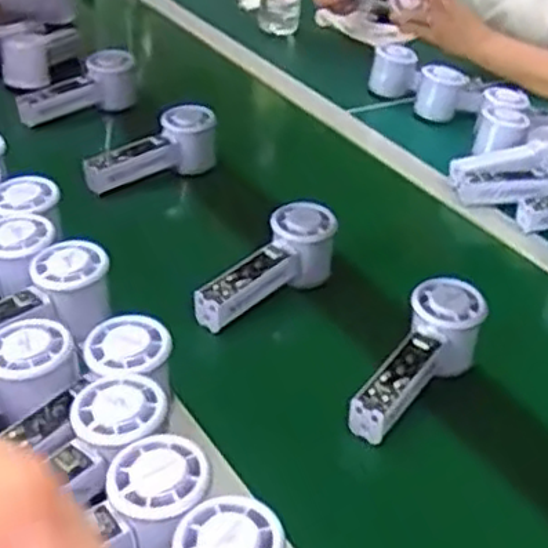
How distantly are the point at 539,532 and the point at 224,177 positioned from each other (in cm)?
50.2

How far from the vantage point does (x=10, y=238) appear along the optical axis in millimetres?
671

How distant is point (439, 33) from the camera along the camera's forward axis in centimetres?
122.6

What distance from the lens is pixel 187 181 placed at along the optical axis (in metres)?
0.92

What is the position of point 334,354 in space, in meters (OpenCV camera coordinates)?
(0.058, 0.076, 0.808)

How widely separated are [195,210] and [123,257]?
3.74 inches

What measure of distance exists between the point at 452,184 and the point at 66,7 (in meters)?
0.70

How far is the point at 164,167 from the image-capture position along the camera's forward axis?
35.34 inches

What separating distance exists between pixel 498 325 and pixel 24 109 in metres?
0.58

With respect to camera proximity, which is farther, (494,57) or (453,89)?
(494,57)

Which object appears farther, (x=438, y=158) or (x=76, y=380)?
(x=438, y=158)

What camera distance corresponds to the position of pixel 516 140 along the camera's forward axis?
3.197ft

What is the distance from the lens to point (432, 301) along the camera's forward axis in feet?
2.16

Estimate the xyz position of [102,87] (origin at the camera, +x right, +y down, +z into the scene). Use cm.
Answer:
(-20.5, -22.4, 100.9)

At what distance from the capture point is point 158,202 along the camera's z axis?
909 millimetres

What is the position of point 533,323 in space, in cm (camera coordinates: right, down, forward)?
(27.7, 5.3, 89.7)

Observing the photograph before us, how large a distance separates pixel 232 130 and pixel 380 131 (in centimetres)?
20.5

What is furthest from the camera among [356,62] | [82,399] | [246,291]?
[356,62]

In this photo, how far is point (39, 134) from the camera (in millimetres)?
994

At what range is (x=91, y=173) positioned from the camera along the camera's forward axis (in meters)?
0.84

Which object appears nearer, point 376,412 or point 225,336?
point 376,412

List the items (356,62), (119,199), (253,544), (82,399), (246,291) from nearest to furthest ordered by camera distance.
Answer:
(253,544)
(82,399)
(246,291)
(119,199)
(356,62)

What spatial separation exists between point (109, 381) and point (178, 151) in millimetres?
405
